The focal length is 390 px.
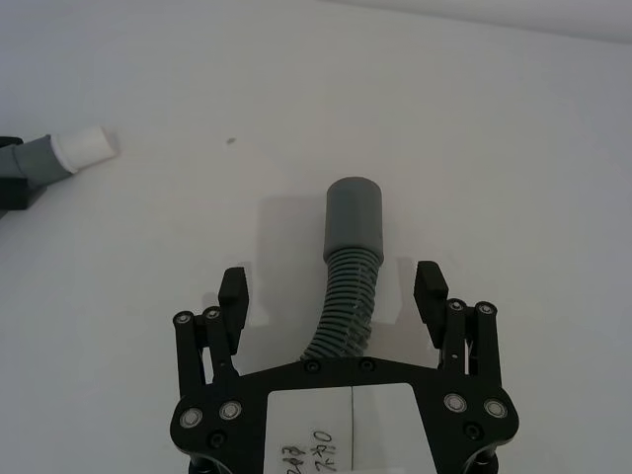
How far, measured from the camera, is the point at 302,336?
183 mm

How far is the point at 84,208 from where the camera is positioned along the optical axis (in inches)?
8.68

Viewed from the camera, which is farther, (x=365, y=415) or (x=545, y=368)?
(x=545, y=368)

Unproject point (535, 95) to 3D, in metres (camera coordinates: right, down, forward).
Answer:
(0.144, -0.094, 0.254)

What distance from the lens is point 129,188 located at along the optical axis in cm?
22.8

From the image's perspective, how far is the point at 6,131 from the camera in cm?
25.3

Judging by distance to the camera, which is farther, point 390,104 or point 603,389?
point 390,104

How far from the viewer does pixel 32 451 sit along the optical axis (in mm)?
161

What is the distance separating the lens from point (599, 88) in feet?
0.837

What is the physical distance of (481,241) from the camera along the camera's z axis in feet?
0.670

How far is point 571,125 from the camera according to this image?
24.0cm

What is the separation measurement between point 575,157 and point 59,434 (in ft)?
0.986

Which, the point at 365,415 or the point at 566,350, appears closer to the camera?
the point at 365,415

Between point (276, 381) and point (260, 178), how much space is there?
0.145m

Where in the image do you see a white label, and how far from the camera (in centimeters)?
[316,434], 9.8 centimeters

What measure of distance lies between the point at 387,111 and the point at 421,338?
152 mm

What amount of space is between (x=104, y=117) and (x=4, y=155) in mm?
70

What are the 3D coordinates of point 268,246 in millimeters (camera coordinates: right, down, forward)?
(-27, 5, 209)
